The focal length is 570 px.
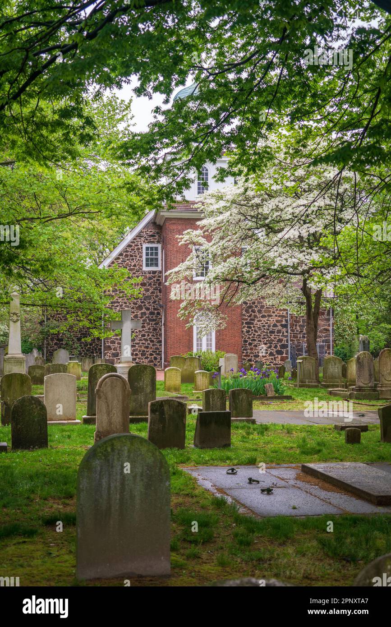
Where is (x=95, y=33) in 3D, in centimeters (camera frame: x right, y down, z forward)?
(-119, -334, 679)

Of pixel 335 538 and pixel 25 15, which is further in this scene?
pixel 25 15

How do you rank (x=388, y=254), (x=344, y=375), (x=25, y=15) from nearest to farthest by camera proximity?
1. (x=25, y=15)
2. (x=388, y=254)
3. (x=344, y=375)

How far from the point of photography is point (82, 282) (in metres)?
18.0

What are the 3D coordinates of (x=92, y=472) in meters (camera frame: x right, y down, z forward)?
(-0.84, 1.30, 4.64)

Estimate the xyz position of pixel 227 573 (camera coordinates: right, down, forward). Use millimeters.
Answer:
(265, 2183, 4781)

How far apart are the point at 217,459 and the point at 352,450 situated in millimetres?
2616

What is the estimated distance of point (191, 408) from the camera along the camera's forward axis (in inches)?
609

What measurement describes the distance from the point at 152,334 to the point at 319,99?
26273 millimetres

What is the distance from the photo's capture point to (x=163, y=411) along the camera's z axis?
10000 mm

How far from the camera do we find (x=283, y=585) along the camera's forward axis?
2879 mm

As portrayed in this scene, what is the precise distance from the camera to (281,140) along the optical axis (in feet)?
51.2

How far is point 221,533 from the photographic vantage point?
5.80 metres

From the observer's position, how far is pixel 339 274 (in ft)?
62.8

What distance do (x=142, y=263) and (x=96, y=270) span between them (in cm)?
1595

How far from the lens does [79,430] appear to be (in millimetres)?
12203

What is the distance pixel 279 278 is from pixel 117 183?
9187 millimetres

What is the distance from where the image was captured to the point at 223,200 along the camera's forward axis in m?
23.7

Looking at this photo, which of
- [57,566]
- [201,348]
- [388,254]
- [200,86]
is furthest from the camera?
[201,348]

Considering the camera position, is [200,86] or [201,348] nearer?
[200,86]

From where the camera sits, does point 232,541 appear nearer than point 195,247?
Yes

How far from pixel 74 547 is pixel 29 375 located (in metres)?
17.6

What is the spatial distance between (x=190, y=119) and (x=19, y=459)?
20.0 feet
